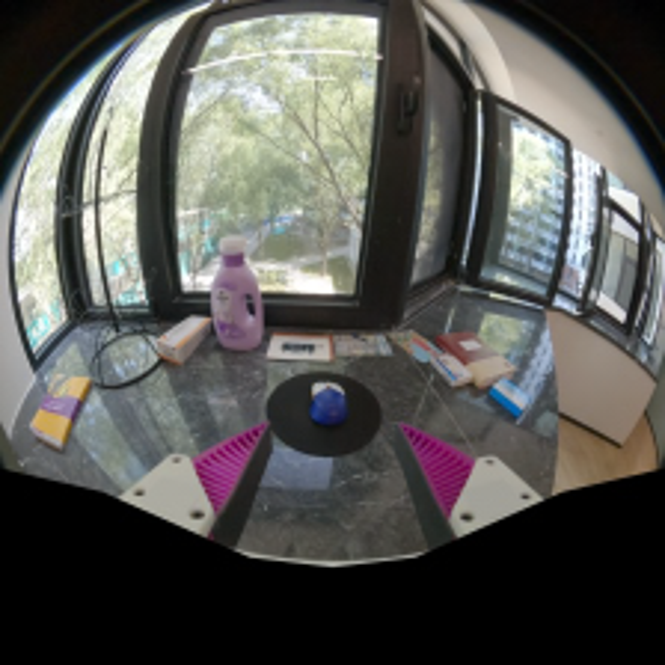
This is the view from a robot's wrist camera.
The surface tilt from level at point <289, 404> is 1°.
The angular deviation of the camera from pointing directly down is 60°.
